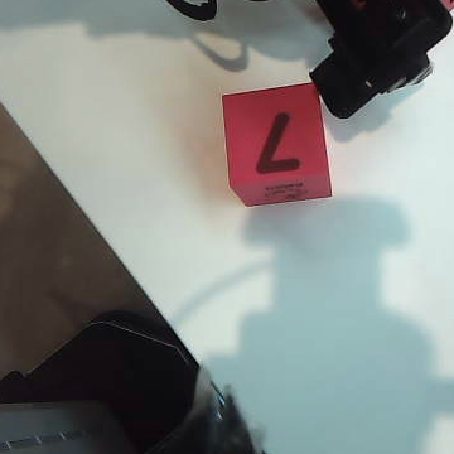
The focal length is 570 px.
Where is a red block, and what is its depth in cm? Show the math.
Position in the image: (274, 125)
Edges: (227, 151), (324, 139)
Apparent size = sqrt((324 - 227)^2 + (151 - 139)^2) = 98 px
Physical size: about 5.0 cm
Distance from the camera = focal length * physical size / apparent size = 570 * 5.0 / 98 = 29.1 cm
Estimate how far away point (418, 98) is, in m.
0.339
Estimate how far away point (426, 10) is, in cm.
22.0
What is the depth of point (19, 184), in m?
1.184
